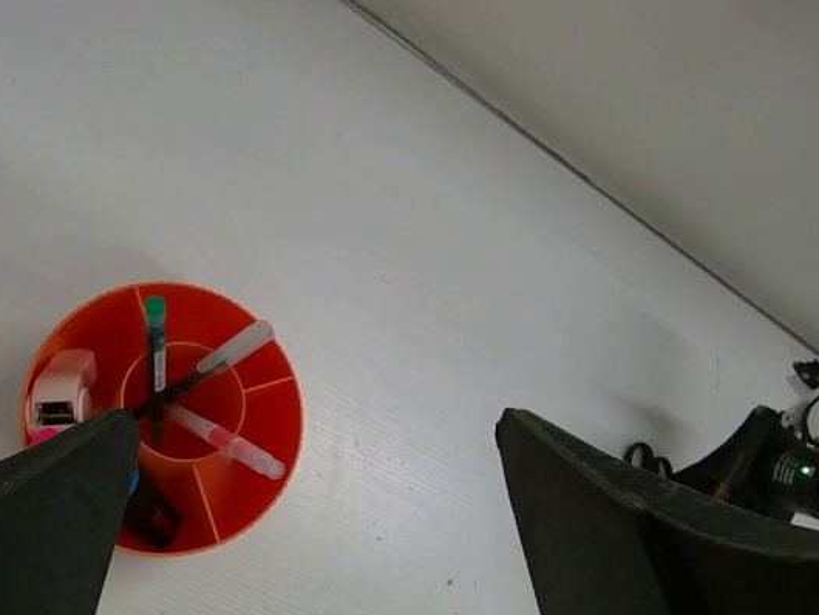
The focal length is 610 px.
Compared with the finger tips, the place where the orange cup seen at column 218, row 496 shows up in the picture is lower.
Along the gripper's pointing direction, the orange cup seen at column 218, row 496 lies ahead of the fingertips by 7.4 cm.
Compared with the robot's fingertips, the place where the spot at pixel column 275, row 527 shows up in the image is lower.
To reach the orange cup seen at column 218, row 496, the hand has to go left.
